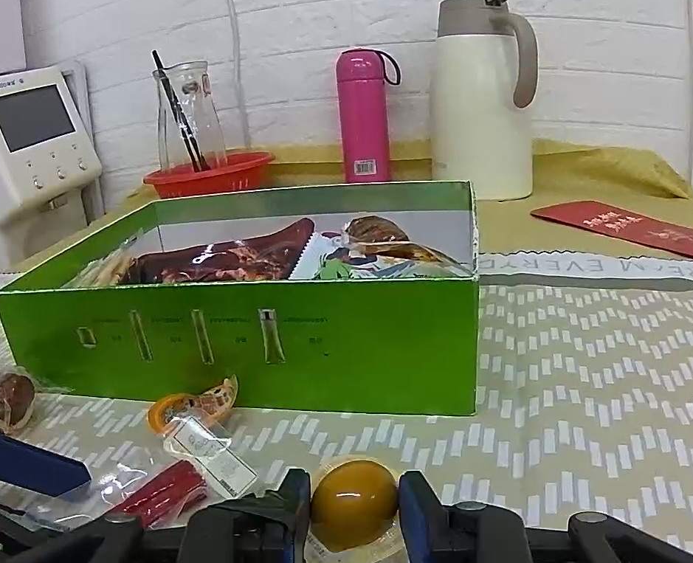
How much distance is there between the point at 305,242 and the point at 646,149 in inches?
24.56

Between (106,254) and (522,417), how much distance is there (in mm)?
332

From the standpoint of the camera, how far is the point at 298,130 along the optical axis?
823 mm

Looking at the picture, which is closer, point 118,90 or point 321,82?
point 321,82

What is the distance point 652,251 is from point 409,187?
9.16 inches

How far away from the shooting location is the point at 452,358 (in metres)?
0.24

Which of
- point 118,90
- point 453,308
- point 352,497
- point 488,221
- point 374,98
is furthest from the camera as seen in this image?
point 118,90

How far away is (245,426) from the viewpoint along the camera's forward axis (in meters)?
0.26

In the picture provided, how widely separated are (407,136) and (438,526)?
745 millimetres

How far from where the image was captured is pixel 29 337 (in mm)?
294

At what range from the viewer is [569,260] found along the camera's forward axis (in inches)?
17.14

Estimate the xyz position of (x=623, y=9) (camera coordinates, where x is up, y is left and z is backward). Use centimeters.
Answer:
(39.8, -38.3, -64.1)

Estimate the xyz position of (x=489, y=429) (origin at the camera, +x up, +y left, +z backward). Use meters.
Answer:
(-0.067, -0.066, -0.242)

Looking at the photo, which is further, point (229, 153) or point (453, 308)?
point (229, 153)

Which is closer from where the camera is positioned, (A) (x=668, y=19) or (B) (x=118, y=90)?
(A) (x=668, y=19)

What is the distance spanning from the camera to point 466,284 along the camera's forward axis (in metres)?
0.23

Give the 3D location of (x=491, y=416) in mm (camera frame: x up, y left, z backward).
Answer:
(-63, -69, -250)

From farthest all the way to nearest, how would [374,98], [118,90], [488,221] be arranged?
[118,90] > [374,98] > [488,221]

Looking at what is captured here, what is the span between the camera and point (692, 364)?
0.27 meters

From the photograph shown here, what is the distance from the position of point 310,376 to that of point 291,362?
11mm

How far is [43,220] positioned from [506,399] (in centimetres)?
82.2

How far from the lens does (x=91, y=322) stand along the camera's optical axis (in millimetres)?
278

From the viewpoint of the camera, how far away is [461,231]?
43.1cm
